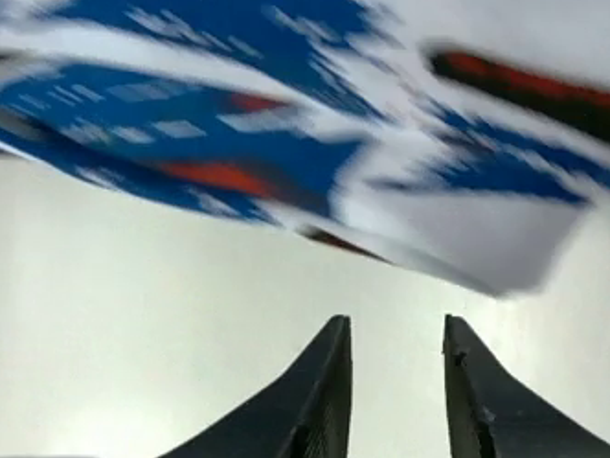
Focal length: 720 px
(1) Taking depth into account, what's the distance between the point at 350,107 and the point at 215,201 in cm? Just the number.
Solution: 5.3
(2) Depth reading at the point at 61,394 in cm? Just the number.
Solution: 37.2
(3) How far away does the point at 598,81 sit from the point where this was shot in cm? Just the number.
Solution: 14.5
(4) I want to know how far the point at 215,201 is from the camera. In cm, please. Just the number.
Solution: 20.8
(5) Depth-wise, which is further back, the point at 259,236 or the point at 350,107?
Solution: point at 259,236
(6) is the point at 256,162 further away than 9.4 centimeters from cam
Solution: yes
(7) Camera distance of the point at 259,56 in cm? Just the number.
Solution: 19.0
